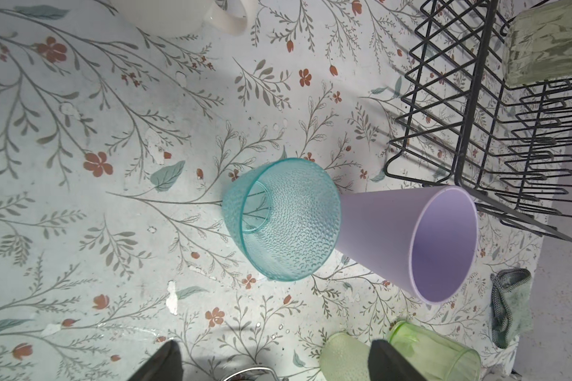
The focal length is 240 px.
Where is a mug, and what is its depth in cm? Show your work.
Position in the image: (164, 16)
Opposite edges: (123, 17), (254, 17)
Size in pixels = 254 - 123 = 131 px
True size: about 10.0 cm
Depth = focal length * true size / size in pixels = 240 * 10.0 / 131 = 18.3 cm
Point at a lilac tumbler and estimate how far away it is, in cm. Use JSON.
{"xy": [407, 233], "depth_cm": 17.0}
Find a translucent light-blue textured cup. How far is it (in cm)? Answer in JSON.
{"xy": [281, 204], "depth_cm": 25.9}
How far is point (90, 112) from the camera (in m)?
0.19
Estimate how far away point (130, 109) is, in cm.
19.7
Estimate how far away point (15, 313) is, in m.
0.18
